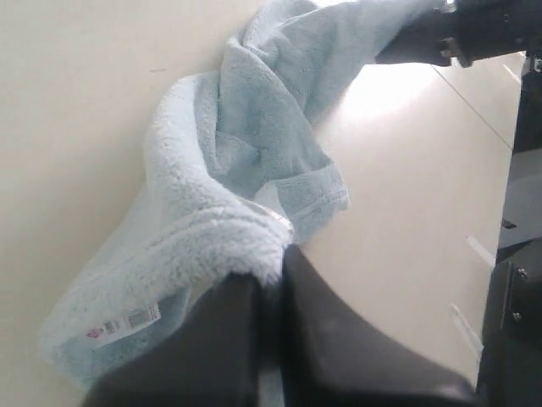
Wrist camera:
The z-distance from the camera to the fluffy towel seen at (x=229, y=162) is 14.4 inches.
The estimated depth of the point at (x=395, y=311) from the camera is 16.8 inches.
Along the camera's viewing axis, the point at (x=478, y=102) is 29.9 inches out.
Between the point at (x=276, y=337) and the point at (x=126, y=27), the nearer to the camera turns out to be the point at (x=276, y=337).
The camera's distance to the point at (x=480, y=252) comes out to 21.8 inches.
From the camera's viewpoint, the farther of the point at (x=405, y=99) and the point at (x=95, y=108) is the point at (x=405, y=99).
